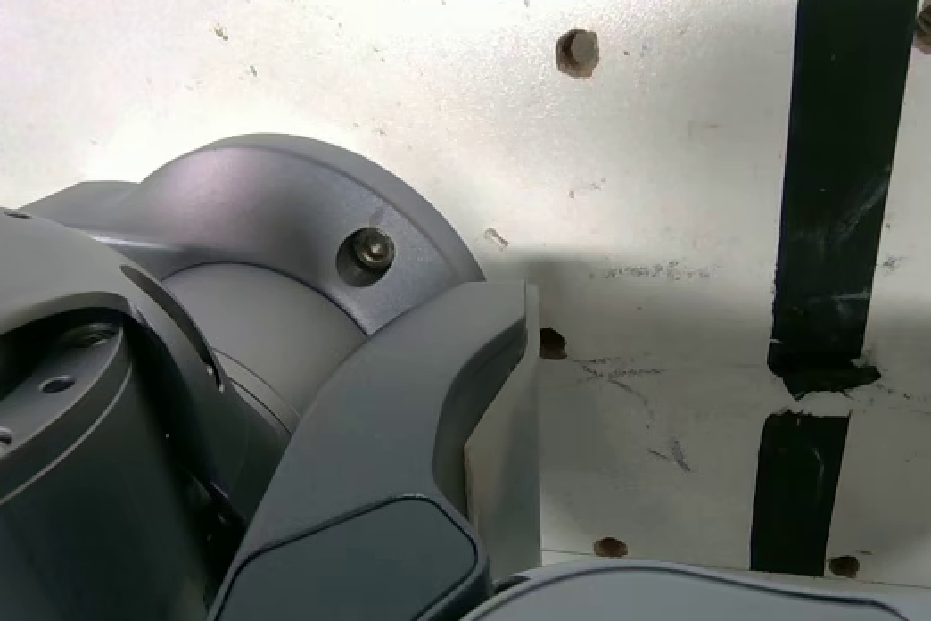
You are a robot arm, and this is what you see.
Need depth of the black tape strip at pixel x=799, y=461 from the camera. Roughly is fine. Relative to the camera, the black tape strip at pixel x=799, y=461 sits at a depth of 17 cm.
